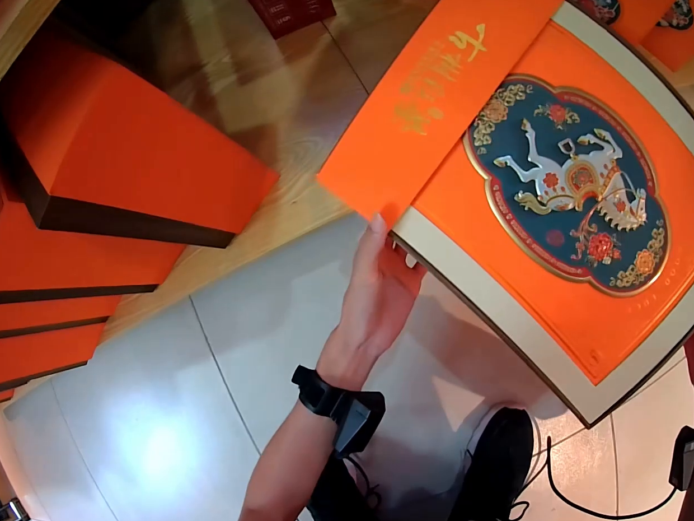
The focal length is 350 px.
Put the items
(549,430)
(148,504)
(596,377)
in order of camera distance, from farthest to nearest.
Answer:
(148,504)
(549,430)
(596,377)

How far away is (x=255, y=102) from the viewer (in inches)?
16.97

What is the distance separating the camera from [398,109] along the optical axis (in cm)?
25.3

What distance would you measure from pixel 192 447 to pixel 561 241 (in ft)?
2.281

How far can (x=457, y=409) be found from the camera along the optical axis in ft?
1.552

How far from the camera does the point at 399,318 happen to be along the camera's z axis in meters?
0.343

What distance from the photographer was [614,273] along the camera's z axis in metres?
0.212

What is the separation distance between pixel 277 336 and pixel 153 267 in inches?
8.81

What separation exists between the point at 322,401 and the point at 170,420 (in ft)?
1.461

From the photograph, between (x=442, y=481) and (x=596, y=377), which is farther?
(x=442, y=481)

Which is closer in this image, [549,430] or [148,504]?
[549,430]

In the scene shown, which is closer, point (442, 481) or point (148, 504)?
point (442, 481)

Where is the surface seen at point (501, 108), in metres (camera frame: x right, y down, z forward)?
(0.118, -0.118, 0.227)

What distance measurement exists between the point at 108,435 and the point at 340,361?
701 mm

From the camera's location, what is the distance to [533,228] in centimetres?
23.7

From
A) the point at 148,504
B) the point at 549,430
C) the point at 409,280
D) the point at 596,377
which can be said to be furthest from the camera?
the point at 148,504

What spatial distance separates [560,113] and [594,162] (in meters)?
0.044

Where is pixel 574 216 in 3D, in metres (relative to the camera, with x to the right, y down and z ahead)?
(0.175, -0.037, 0.221)

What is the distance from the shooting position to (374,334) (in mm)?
326

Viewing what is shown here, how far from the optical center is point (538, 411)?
0.448m

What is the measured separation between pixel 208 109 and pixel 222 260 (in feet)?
0.754

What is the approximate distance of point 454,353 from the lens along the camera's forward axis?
1.577ft

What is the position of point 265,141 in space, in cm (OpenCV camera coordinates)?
(-10.6, -15.9, 42.8)
